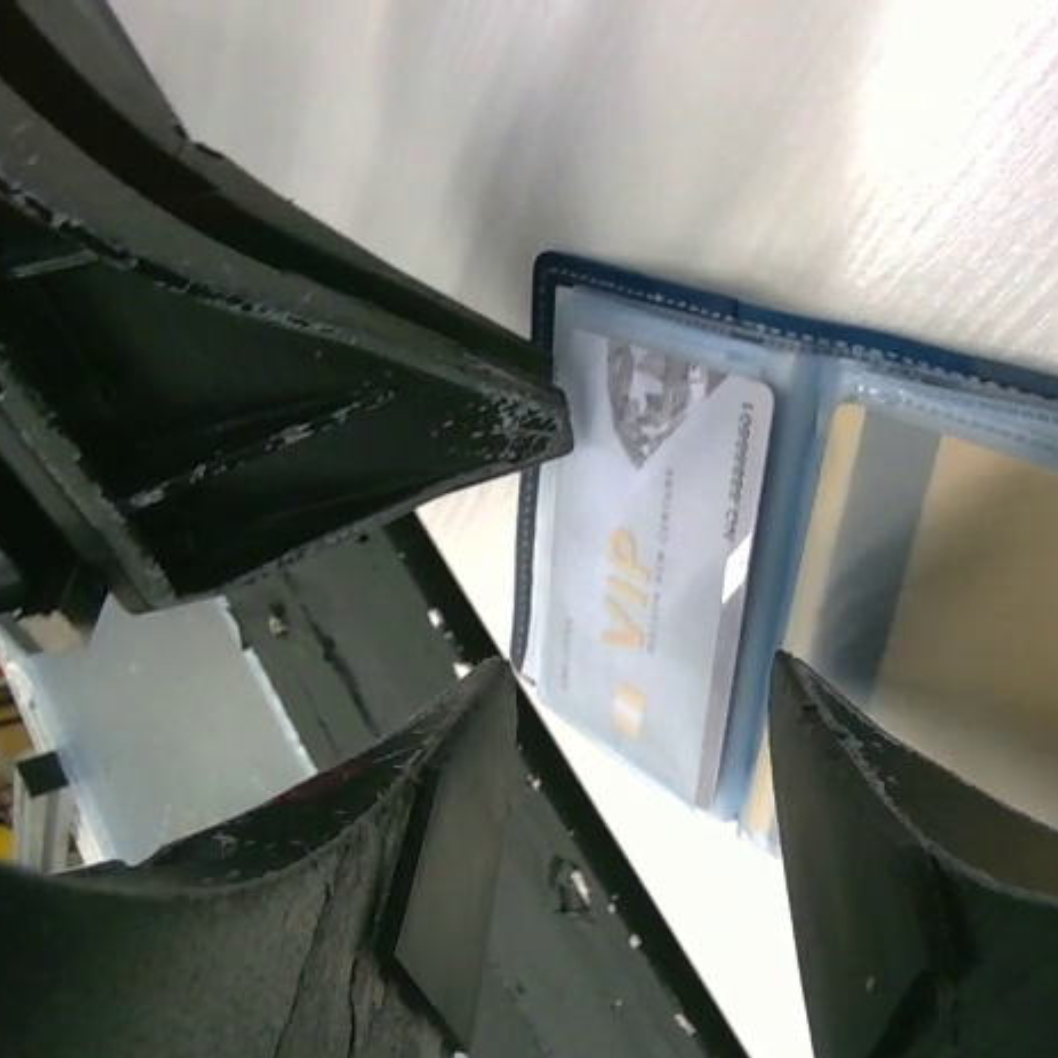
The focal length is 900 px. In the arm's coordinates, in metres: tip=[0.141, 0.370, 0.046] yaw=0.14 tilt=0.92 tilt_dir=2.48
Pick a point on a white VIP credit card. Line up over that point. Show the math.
White VIP credit card: at (647, 513)
Spot straight below the gripper: (749, 633)
Error right in the image ≈ -0.028 m
Error up in the image ≈ 0.019 m
Image right, in the arm's axes = (cos(yaw), sin(yaw)) = (cos(0.14), sin(0.14)) = (0.990, 0.140)
Image up, in the arm's axes = (-sin(yaw), cos(yaw)) = (-0.140, 0.990)
Move = error right × image right + error up × image up = -0.028 × (0.990, 0.140) + 0.019 × (-0.140, 0.990) = (-0.030, 0.015) m
Goal = tip + move = (0.141, 0.370) + (-0.030, 0.015) = (0.111, 0.385) m
Distance to move = √((-0.030)² + 0.015²) = 0.034 m
Lined up before moving (within 0.02 m)? 0.034 ≥ 0.02, so no
